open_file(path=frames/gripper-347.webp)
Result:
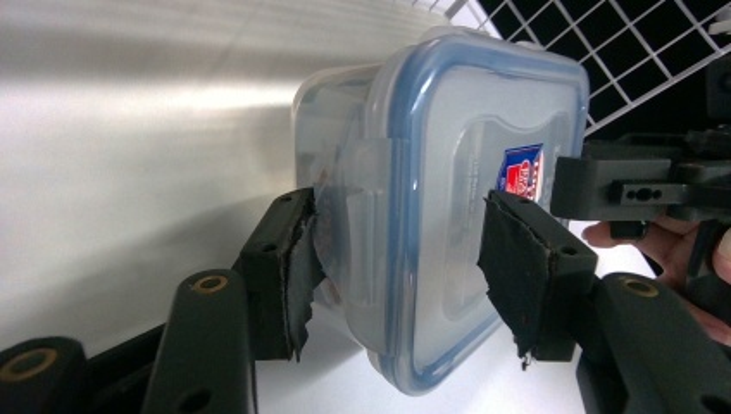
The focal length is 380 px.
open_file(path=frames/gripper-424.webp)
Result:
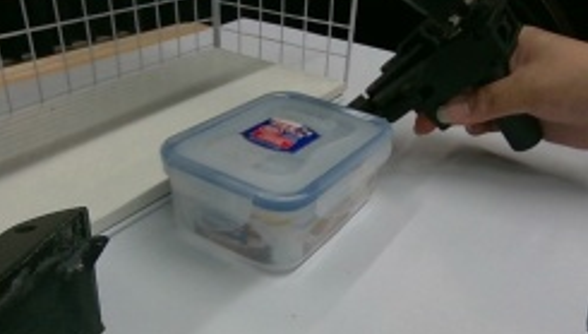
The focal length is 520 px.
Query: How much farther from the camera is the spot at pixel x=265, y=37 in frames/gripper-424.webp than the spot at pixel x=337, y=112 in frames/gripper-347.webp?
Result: 57.3 cm
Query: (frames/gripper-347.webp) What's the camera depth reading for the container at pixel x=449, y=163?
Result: Approximately 9.2 cm
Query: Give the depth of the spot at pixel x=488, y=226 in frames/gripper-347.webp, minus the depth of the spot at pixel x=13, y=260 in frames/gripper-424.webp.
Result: 2.7 cm
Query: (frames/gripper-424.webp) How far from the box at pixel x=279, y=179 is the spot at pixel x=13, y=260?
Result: Approximately 18.8 cm
